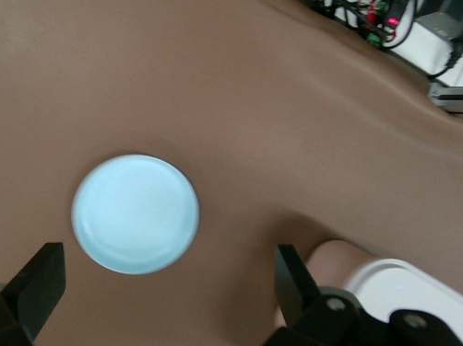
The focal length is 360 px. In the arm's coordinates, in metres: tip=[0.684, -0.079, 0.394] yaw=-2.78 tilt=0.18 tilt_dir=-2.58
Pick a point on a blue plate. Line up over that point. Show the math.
Blue plate: at (135, 213)
Where the gripper would land: (141, 157)
Gap right in the image ≈ -0.012 m
Gap up in the image ≈ -0.089 m
Image right, in the arm's axes = (cos(yaw), sin(yaw)) = (cos(-2.78), sin(-2.78)) = (-0.935, -0.354)
Image up, in the arm's axes = (-sin(yaw), cos(yaw)) = (0.354, -0.935)
Move = gap right × image right + gap up × image up = -0.012 × (-0.935, -0.354) + (-0.089) × (0.354, -0.935) = (-0.020, 0.087) m
Target = tip + move = (0.684, -0.079) + (-0.020, 0.087) = (0.664, 0.008) m
Length of the move = √((-0.020)² + 0.087²) = 0.089 m
Lined up before moving (within 0.02 m)? 0.089 ≥ 0.02, so no
